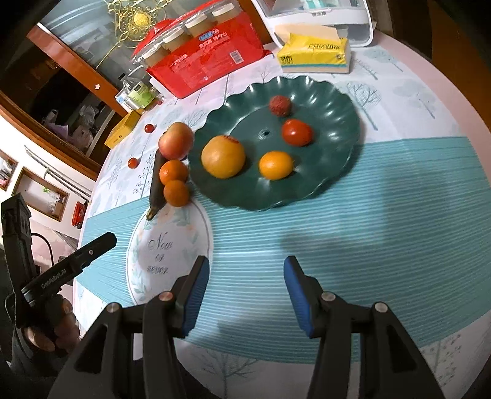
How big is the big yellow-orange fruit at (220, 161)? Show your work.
True size ~ 5.3 cm
Edge pixels: (210, 174), (237, 140)
Size in the image = sqrt((237 - 210)**2 + (174 - 140)**2) = 43 px
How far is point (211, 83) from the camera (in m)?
0.42
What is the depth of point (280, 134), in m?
0.23
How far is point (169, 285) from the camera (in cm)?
22.8
